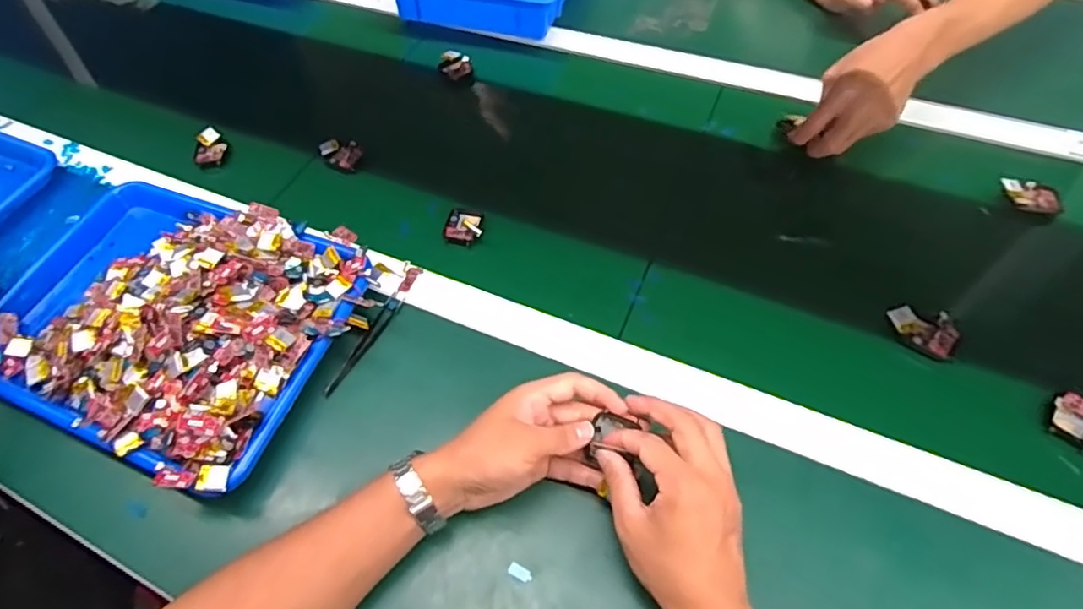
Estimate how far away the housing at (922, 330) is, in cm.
53.1
